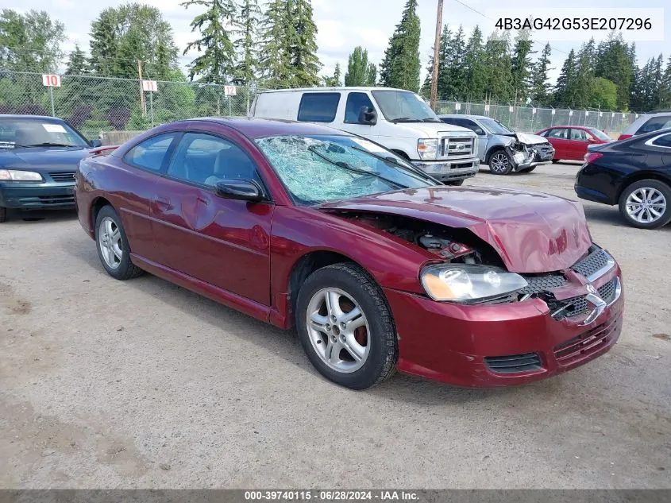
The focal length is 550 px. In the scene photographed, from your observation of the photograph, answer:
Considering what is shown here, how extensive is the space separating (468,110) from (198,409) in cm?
3373

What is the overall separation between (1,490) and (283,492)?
3.89 ft

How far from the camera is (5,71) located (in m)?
15.9

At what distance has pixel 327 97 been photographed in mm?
11305

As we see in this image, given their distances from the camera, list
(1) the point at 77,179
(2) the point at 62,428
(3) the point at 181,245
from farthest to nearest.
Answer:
(1) the point at 77,179 > (3) the point at 181,245 > (2) the point at 62,428

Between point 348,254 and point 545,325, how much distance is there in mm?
1078

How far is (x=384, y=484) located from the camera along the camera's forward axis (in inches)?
95.2

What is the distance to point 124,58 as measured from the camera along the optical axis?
47250mm

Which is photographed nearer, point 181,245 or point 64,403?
point 64,403

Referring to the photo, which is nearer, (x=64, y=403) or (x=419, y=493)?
(x=419, y=493)

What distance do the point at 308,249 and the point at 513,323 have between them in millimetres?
1235

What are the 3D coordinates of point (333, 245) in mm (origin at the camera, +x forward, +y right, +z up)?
(3146, -9, 36)

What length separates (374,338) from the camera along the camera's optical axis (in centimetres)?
298

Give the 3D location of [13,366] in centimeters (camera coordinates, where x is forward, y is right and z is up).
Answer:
(345, -201, -72)

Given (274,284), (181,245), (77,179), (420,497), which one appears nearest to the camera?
(420,497)

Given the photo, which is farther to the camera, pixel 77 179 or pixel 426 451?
pixel 77 179

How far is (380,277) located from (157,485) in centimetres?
143

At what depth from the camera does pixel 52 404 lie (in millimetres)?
3012

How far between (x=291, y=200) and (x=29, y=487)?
205 cm

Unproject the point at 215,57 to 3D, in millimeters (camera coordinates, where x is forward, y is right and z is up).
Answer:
(38031, -8246, 13324)

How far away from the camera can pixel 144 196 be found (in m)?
4.54

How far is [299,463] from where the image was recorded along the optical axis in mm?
2555

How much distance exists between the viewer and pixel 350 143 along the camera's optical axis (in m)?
4.50
